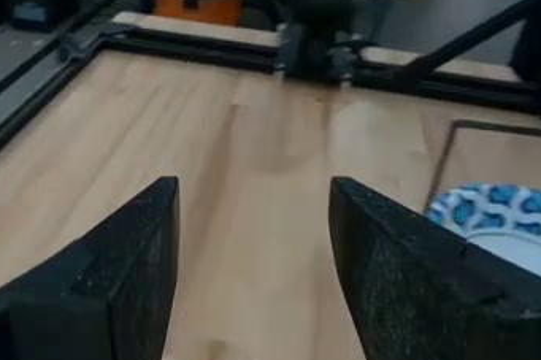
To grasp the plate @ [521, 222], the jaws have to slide right.
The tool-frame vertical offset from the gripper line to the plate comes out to 16.8 cm down.
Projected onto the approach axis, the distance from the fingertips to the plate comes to 26.6 cm.
